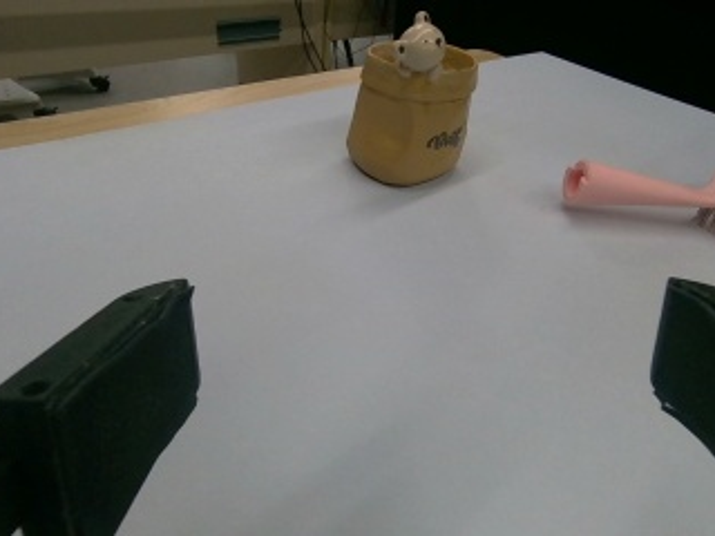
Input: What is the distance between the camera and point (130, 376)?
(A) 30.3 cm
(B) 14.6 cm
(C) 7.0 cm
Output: (C) 7.0 cm
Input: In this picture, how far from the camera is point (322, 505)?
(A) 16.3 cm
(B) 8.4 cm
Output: (A) 16.3 cm
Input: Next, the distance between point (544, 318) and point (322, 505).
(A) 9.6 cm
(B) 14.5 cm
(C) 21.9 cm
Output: (B) 14.5 cm
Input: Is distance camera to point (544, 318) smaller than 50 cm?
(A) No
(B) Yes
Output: (B) Yes
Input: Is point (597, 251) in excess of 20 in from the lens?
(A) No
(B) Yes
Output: (A) No
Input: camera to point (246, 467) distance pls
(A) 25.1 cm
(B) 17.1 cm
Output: (B) 17.1 cm
